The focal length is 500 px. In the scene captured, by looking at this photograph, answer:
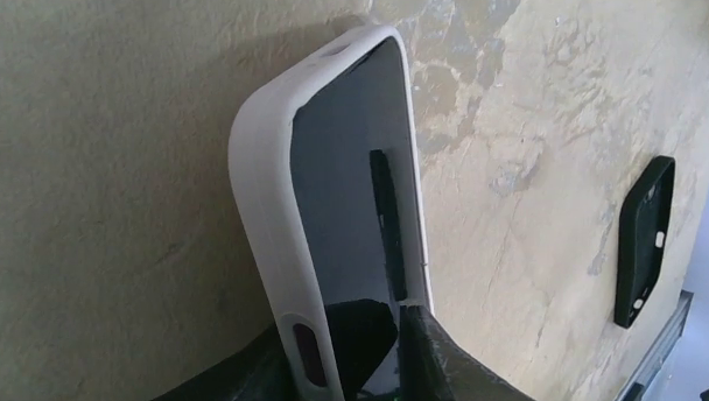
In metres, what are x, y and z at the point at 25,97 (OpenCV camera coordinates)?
(-0.057, -0.018, 0.091)

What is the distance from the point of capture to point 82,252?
10.3cm

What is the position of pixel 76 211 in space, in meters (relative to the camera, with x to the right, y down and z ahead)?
(-0.054, 0.002, 0.101)

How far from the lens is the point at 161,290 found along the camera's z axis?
0.384 feet

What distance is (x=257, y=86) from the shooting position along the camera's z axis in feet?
0.399

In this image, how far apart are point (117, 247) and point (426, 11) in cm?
11.0

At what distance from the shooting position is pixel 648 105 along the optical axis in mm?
333

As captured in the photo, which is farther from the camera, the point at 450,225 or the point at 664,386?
the point at 664,386

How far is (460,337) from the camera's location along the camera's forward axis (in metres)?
0.227

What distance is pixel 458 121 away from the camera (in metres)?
0.182

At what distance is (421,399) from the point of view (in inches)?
4.23

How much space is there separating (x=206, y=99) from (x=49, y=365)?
6.4 centimetres

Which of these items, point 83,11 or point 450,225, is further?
point 450,225

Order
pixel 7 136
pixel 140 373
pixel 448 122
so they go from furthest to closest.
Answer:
pixel 448 122 > pixel 140 373 > pixel 7 136

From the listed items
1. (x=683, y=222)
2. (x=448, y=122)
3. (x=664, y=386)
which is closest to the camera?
(x=448, y=122)

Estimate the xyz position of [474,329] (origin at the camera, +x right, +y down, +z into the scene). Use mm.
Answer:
(58, 62, 234)

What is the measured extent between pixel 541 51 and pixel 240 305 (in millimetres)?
162

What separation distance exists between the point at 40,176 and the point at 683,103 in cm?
45.0

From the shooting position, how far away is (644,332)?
1.762ft

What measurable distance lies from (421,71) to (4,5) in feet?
0.357

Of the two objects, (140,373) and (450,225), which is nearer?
(140,373)

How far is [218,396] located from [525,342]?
247 millimetres

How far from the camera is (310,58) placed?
0.116 metres
